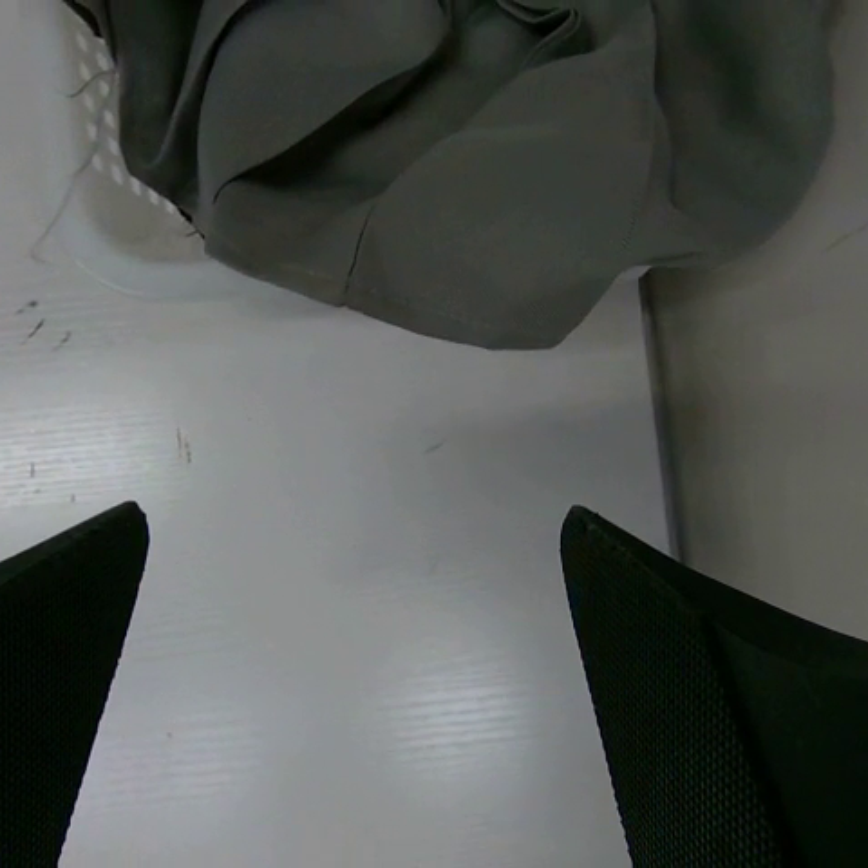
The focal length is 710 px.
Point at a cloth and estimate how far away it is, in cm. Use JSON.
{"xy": [449, 170], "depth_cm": 19.8}
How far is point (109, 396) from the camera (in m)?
0.335
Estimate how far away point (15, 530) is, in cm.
33.3
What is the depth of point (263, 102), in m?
0.245
